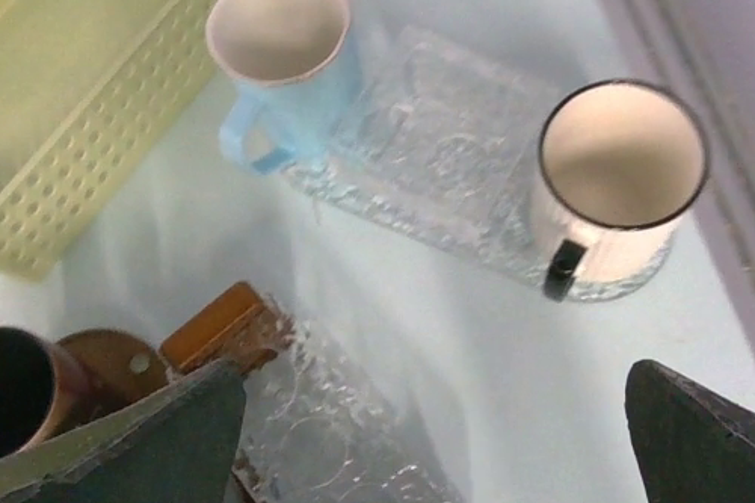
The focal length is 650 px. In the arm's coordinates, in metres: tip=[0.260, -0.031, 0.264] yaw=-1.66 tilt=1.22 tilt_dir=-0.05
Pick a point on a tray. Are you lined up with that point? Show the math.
Tray: at (431, 166)
Going straight down, the gripper lands at: (474, 467)
Offset right in the image: about -0.022 m
Offset up in the image: about 0.182 m
Image right, in the arm's axes = (cos(yaw), sin(yaw)) = (cos(-1.66), sin(-1.66)) = (-0.089, -0.996)
Image up, in the arm's axes = (-sin(yaw), cos(yaw)) = (0.996, -0.089)
Move = offset right * image right + offset up * image up = -0.022 * (-0.089, -0.996) + 0.182 * (0.996, -0.089) = (0.183, 0.006) m
Target = tip + move = (0.260, -0.031) + (0.183, 0.006) = (0.443, -0.025) m
Distance to move = sqrt(0.183^2 + 0.006^2) = 0.183 m
Lined up (within 0.02 m)? 0.183 >= 0.02, so no
